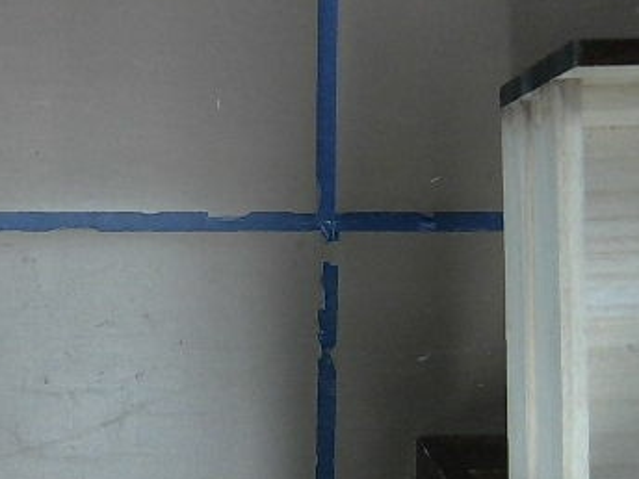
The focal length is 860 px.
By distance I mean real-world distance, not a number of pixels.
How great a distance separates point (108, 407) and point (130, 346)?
0.119ft

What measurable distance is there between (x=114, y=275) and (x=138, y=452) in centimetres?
9.8

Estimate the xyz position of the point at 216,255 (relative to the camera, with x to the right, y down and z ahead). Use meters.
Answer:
(-0.054, 0.008, 0.452)

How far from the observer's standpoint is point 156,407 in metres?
0.46

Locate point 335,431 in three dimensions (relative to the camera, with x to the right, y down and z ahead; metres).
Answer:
(0.009, 0.105, 0.468)

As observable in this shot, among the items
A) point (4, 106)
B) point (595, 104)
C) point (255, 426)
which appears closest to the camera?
point (595, 104)

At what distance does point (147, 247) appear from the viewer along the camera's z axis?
44.9cm

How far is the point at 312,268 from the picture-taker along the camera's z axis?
458mm

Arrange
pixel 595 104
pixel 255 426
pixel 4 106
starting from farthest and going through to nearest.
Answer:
pixel 255 426, pixel 4 106, pixel 595 104

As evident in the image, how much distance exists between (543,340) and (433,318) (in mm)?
148

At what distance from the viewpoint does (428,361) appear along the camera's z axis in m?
0.47

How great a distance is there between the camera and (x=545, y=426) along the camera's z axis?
1.050ft

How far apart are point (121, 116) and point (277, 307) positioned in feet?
0.42

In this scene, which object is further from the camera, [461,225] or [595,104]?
[461,225]

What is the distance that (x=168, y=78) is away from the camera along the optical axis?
44.2 cm

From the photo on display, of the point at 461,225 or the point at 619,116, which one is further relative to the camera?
the point at 461,225

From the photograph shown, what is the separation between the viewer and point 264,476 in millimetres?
466

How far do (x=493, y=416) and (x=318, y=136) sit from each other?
0.587ft

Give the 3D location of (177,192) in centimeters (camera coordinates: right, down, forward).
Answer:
(-7.4, -2.5, 44.7)

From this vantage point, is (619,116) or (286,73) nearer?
(619,116)

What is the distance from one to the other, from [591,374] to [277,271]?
0.17 metres

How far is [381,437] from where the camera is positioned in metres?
0.47

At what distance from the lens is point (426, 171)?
45.9cm
